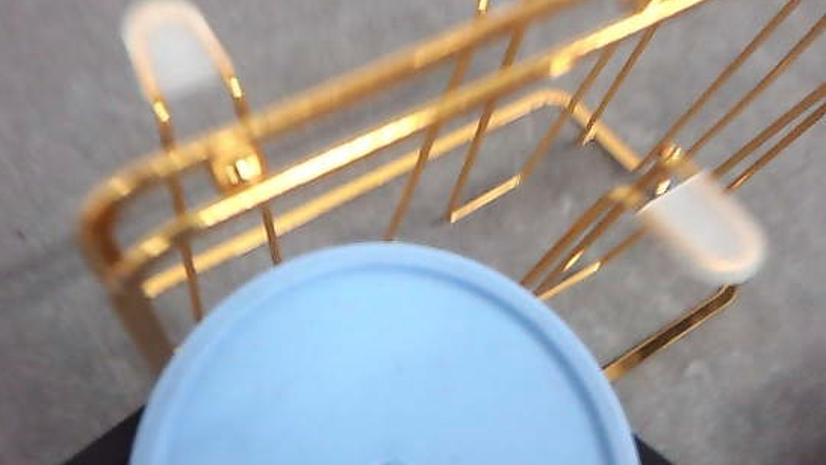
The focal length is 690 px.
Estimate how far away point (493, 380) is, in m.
0.081
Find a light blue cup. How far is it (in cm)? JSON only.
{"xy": [380, 432], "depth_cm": 7.8}
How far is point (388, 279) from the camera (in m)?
0.084
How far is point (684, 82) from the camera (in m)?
0.357
